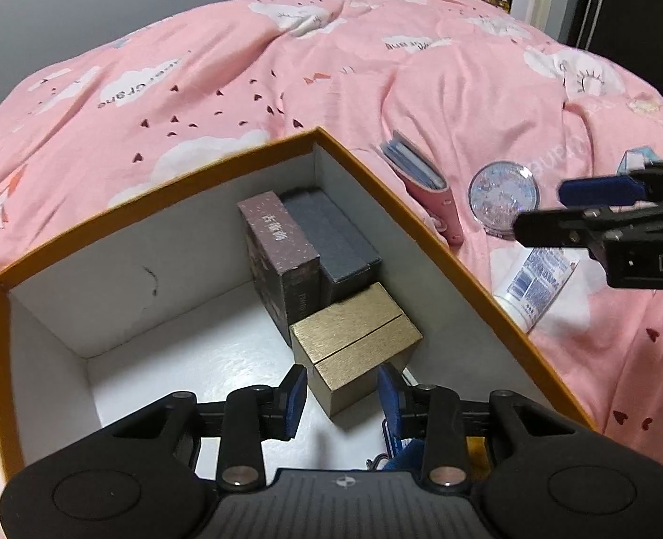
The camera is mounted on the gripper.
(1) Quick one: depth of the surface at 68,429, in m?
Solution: about 0.149 m
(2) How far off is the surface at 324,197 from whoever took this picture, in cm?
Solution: about 22.0 cm
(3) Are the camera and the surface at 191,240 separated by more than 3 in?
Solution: yes
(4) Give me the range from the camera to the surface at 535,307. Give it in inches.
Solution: about 9.9 in
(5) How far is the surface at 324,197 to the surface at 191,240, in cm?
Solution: about 8.7 cm
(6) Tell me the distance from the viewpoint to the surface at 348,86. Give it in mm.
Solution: about 385 mm
